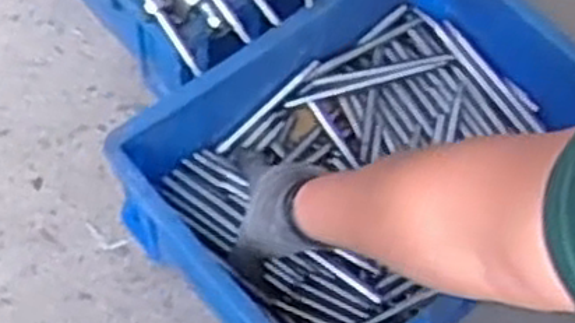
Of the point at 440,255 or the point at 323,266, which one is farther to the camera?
the point at 323,266

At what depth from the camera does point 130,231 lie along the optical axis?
93.0 cm

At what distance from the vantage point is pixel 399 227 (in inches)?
23.21

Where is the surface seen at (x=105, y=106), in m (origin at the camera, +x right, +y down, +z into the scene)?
(-0.189, -0.057, 1.005)

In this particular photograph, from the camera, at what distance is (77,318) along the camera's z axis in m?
0.889

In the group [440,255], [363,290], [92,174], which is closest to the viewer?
[440,255]

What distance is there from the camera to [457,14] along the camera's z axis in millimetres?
978

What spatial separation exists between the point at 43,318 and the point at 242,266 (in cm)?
19.0

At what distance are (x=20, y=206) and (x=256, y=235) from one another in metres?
0.270

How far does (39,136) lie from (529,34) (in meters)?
0.495

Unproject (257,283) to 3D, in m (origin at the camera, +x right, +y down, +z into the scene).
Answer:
(-0.027, 0.109, 0.876)

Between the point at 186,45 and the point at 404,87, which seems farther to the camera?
the point at 404,87

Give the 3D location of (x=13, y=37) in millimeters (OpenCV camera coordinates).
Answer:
(-294, -133, 1034)

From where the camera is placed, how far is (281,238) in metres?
0.790

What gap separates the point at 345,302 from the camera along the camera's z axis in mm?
872

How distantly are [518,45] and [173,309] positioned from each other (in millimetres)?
420

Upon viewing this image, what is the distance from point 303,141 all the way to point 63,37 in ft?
0.966

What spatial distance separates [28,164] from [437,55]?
42.3 cm

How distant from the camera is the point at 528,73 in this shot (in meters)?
0.970

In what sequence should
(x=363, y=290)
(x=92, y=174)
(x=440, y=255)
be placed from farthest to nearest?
(x=92, y=174)
(x=363, y=290)
(x=440, y=255)

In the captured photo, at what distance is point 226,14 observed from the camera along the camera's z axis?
33.83 inches

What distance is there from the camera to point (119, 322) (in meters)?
0.893

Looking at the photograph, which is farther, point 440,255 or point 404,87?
point 404,87
